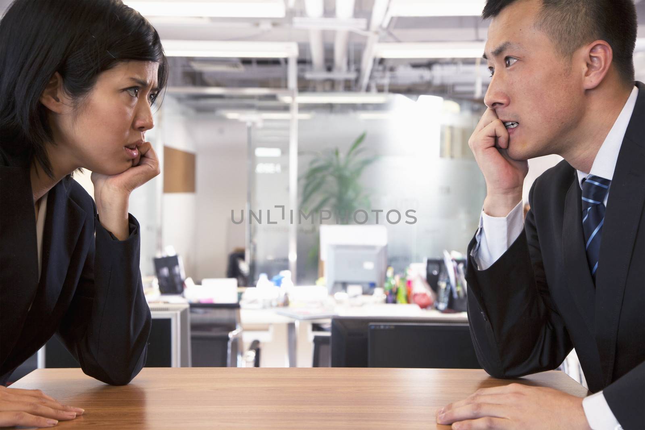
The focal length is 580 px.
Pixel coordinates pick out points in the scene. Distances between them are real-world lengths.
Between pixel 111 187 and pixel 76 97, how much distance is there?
0.23 meters

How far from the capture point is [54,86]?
1.33 meters

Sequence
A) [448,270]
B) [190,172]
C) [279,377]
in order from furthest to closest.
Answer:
1. [190,172]
2. [448,270]
3. [279,377]

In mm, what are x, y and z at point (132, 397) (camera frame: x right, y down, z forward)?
(-376, 361, 1154)

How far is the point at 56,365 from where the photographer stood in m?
2.33

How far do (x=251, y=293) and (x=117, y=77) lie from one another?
3572 mm

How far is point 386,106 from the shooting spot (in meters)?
7.48

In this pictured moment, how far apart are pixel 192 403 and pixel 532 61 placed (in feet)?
3.56

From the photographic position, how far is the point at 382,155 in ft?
24.4

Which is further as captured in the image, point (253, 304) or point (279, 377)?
point (253, 304)

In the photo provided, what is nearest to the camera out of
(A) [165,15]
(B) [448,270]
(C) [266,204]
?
(B) [448,270]

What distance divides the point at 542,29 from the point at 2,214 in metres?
1.30

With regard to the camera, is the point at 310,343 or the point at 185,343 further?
the point at 310,343

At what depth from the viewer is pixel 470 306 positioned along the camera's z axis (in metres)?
1.42

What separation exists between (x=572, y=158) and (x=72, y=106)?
1.22 metres

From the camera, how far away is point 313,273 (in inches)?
295

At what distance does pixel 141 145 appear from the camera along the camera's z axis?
5.01 ft

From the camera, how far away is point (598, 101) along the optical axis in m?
1.39

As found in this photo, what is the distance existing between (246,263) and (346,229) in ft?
15.0

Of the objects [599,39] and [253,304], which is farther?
[253,304]

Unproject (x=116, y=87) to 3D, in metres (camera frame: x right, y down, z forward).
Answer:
(-0.48, -0.29, 1.34)

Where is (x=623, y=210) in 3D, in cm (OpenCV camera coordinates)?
(62, -1, 121)

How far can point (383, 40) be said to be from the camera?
24.1ft
